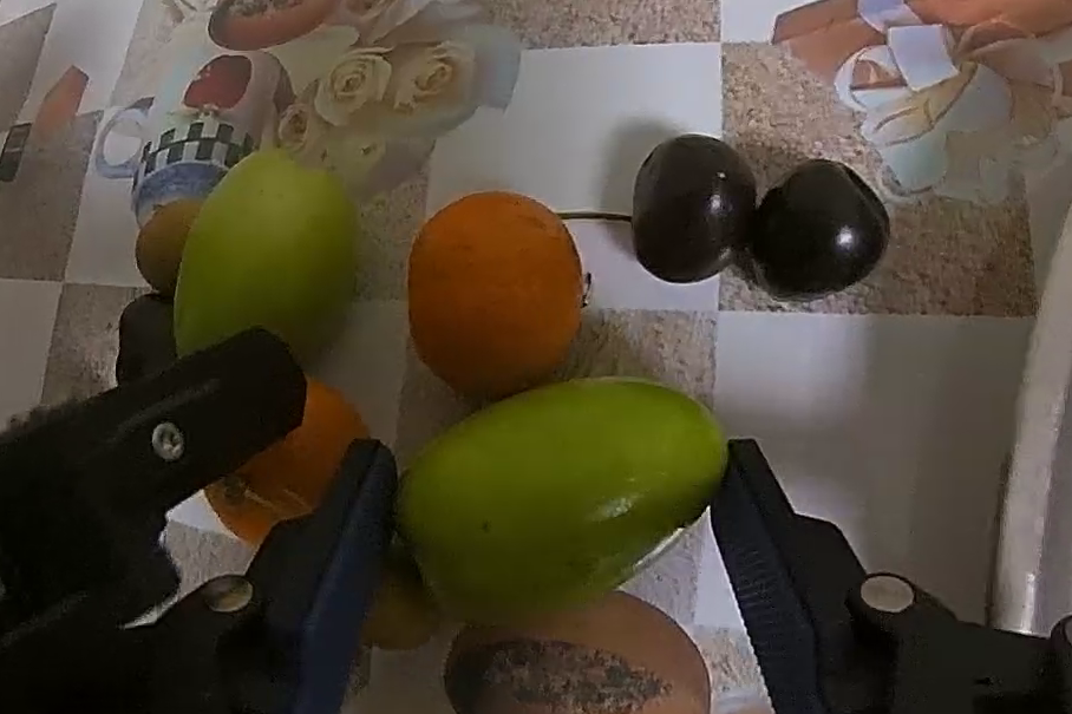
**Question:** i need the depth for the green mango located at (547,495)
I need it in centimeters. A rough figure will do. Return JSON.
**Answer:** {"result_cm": 10}

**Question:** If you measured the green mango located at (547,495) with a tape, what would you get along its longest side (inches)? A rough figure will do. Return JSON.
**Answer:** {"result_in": 2}

